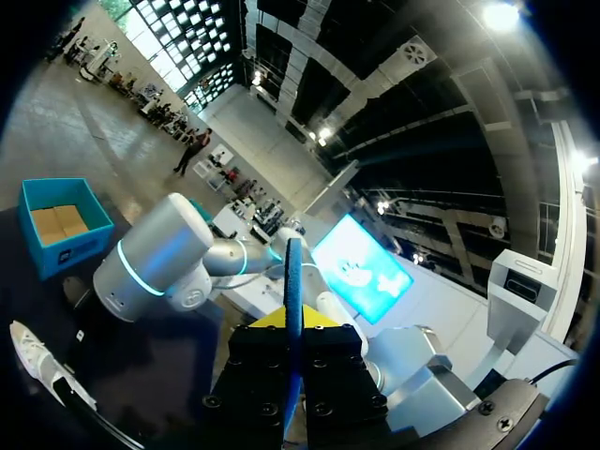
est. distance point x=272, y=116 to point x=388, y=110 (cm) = 581
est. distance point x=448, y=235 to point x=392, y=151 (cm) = 382
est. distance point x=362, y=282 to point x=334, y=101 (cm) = 643
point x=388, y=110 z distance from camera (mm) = 4572
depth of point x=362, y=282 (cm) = 185
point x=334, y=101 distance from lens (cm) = 583
